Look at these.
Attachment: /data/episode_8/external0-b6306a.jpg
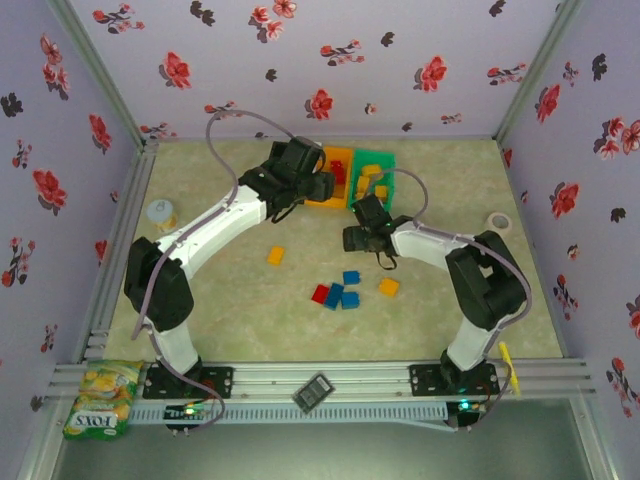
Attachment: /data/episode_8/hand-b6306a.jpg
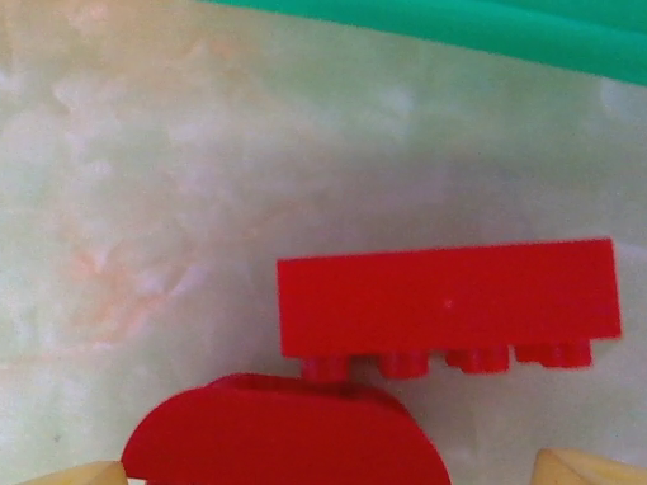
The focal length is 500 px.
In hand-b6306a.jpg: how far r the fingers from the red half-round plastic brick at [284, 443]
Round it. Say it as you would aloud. one centimetre
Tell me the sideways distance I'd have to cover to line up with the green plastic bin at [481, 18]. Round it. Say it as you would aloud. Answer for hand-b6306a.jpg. three centimetres right
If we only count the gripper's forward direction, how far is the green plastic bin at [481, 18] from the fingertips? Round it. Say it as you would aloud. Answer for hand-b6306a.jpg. four centimetres
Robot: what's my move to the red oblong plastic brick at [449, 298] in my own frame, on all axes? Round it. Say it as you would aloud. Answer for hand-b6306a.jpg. two centimetres right / three centimetres up / one centimetre forward
